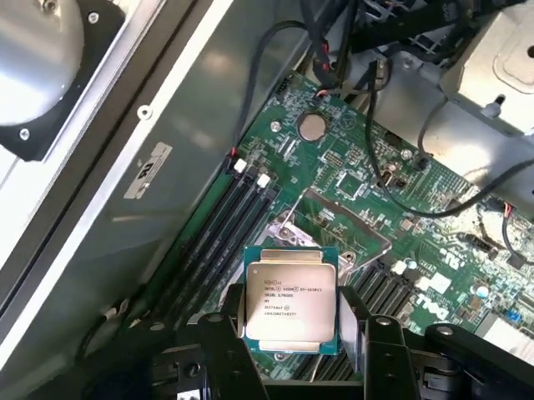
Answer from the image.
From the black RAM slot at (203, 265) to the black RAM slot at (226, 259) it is 2 centimeters.
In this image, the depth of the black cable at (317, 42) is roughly 19 centimeters.
